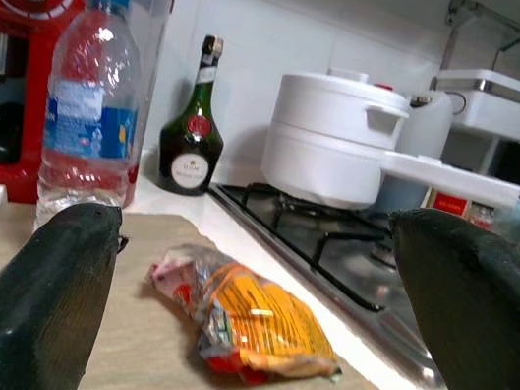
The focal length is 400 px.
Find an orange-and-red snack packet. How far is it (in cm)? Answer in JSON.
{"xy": [247, 317], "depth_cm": 23.1}
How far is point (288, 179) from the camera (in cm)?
57.0
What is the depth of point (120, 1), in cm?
27.3
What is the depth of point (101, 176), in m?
0.28
